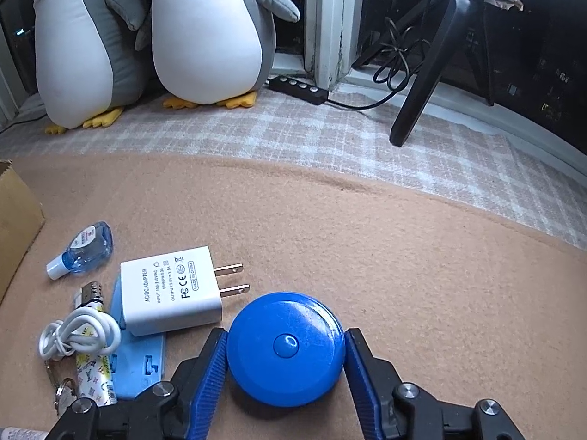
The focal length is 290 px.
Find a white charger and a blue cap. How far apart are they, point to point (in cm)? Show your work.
White charger: pixel (168, 291), depth ≈ 12.2 cm
Blue cap: pixel (284, 341), depth ≈ 11.0 cm
Gap across the image ≈ 5.6 cm
Depth gap = 12.2 - 11.0 = 1.2 cm
Distance = sqrt(gap across the image^2 + depth gap^2) = sqrt(5.6^2 + 1.2^2) = 5.7 cm
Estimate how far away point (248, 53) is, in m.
0.208
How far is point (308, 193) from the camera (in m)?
0.187
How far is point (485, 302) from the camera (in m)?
0.144
